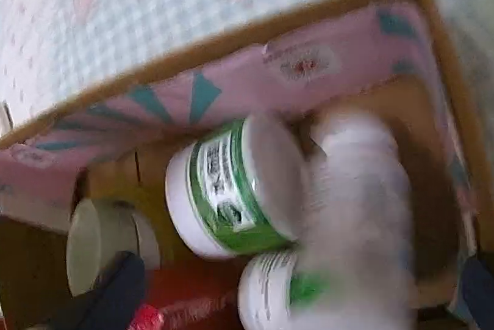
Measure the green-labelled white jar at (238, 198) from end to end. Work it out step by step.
Real size ≈ 6.5 cm
Opposite edges: (224, 126), (249, 255)
Size in pixels = √((249 − 224)² + (255 − 126)²) = 131 px
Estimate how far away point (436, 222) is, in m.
0.191
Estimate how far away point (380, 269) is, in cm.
14.4
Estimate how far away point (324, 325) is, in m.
0.139
